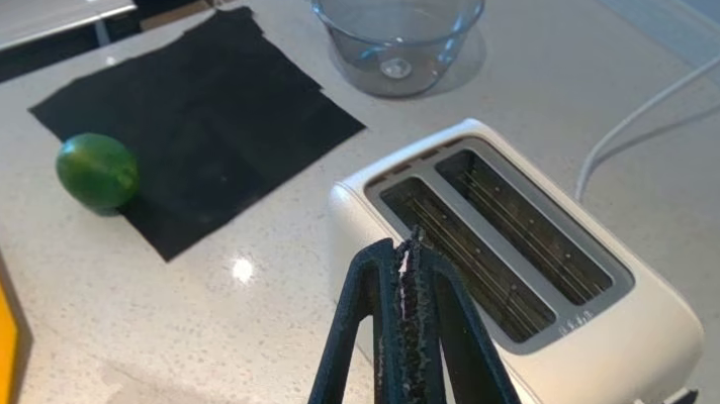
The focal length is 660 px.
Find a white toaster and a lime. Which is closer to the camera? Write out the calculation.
White toaster: at (592, 325), depth ~ 34.7 cm
Lime: at (97, 171), depth ~ 57.4 cm
Depths: 34.7 < 57.4
Closer to the camera: white toaster
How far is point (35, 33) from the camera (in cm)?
171.4
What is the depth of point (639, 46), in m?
0.743
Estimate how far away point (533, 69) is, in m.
0.723
